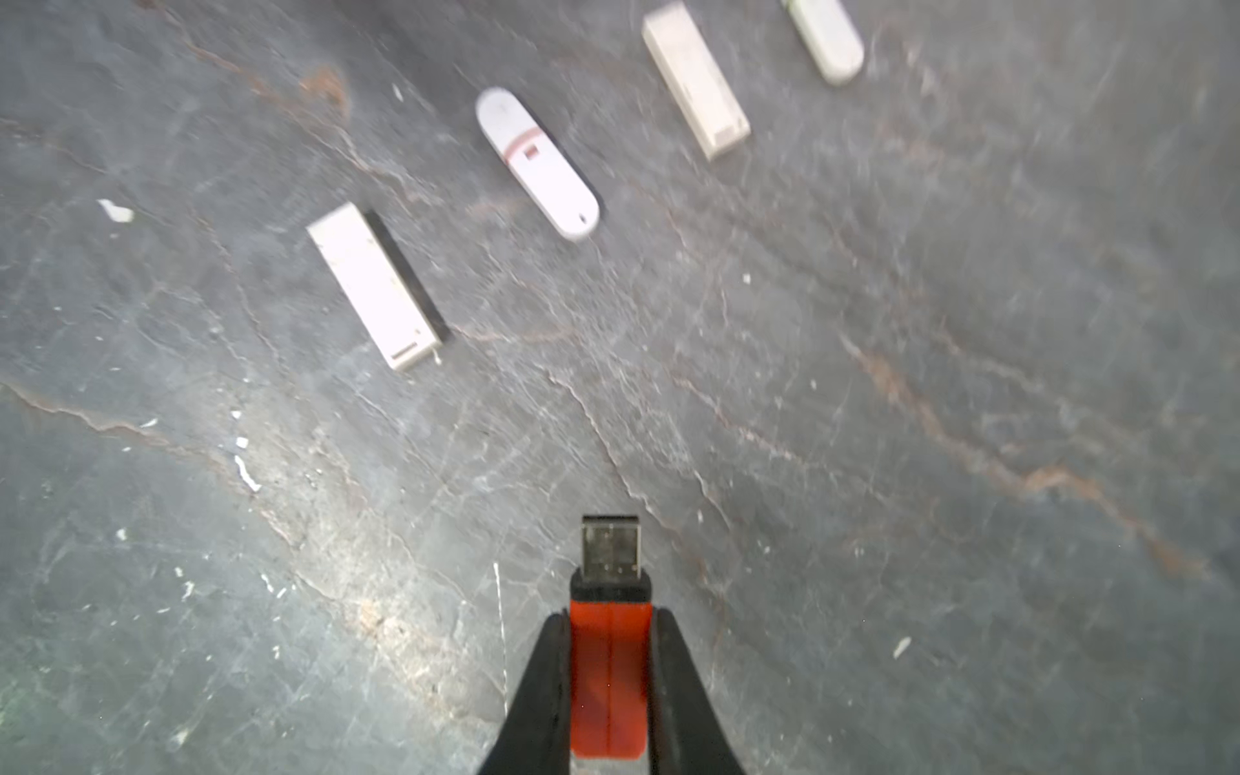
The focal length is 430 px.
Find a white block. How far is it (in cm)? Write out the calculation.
Pixel: (389, 313)
Opposite edges: (328, 214), (418, 358)
Size in pixels = √((418 - 328)² + (358 - 214)²) = 170 px
Physical size ≈ 5.8 cm
Distance from the camera = focal length × physical size / size in pixels = 430 × 5.8 / 170 = 14.7 cm
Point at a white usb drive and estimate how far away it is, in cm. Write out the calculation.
Pixel: (549, 179)
Opposite edges: (481, 93), (590, 231)
Size in pixels = √((590 - 481)² + (231 - 93)²) = 176 px
Physical size ≈ 6.4 cm
Distance from the camera = focal length × physical size / size in pixels = 430 × 6.4 / 176 = 15.6 cm
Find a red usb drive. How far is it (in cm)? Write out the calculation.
Pixel: (609, 588)
Opposite edges: (571, 636), (647, 638)
Size in pixels = √((647 - 571)² + (638 - 636)²) = 76 px
Physical size ≈ 1.5 cm
Distance from the camera = focal length × physical size / size in pixels = 430 × 1.5 / 76 = 8.5 cm
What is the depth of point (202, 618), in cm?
14.3
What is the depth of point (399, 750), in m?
0.145
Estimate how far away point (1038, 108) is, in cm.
19.4
